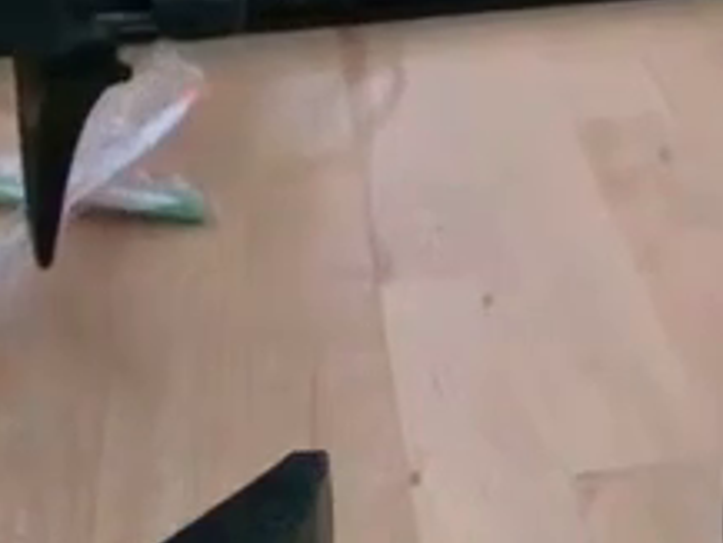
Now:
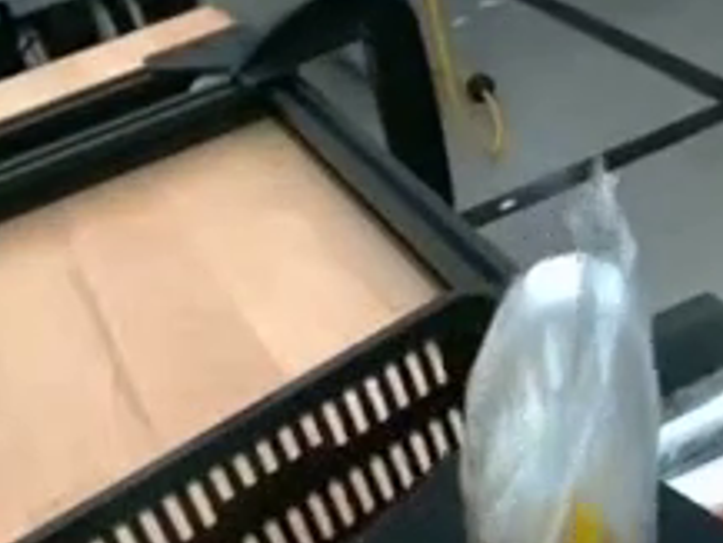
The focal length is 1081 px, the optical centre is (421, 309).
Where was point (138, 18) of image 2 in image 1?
out of view
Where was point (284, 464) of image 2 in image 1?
out of view
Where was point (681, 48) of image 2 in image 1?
out of view
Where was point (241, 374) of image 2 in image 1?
out of view
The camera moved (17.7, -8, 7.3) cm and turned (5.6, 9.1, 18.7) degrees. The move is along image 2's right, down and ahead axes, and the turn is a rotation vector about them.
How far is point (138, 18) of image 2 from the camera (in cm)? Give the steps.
Same point in image 1: out of view, so can't triangulate
Depth ~ 208.0 cm
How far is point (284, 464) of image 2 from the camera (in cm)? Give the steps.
Same point in image 1: out of view, so can't triangulate
Depth ~ 28.6 cm
